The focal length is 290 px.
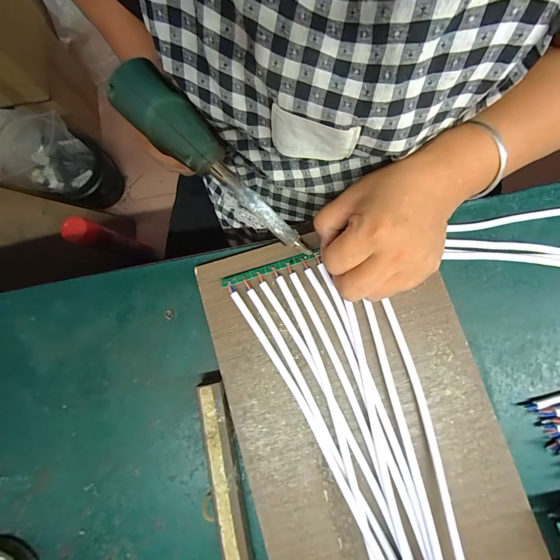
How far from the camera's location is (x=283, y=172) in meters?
0.254

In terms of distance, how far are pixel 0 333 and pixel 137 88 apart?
9.48 inches

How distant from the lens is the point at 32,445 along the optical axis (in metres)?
0.259

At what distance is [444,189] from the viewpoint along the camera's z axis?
202mm

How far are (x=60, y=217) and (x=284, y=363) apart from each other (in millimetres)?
855

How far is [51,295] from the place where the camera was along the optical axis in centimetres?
27.0

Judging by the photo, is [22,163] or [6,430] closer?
[6,430]

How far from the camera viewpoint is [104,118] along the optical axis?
992mm

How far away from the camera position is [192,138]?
0.666 feet

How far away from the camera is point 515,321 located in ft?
0.828

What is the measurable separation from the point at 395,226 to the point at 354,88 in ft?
0.279

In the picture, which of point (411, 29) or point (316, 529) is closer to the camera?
point (411, 29)

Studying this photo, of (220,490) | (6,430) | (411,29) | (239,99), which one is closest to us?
(411,29)

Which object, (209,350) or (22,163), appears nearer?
(209,350)

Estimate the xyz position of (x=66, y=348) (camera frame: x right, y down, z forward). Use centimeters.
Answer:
(-18.7, 5.9, 26.7)

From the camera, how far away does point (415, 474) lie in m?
0.223

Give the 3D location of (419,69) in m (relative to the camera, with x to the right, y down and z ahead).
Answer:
(0.074, -0.110, 0.146)

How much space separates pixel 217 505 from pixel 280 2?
331 mm

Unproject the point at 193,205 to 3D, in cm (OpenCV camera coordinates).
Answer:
(-12.1, -10.6, 40.8)

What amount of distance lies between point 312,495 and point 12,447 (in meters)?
0.250

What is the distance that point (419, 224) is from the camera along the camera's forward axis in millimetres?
193

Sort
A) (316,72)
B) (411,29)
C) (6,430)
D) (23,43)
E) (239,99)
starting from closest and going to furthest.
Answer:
1. (411,29)
2. (316,72)
3. (239,99)
4. (6,430)
5. (23,43)

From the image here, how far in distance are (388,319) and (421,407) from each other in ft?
0.233
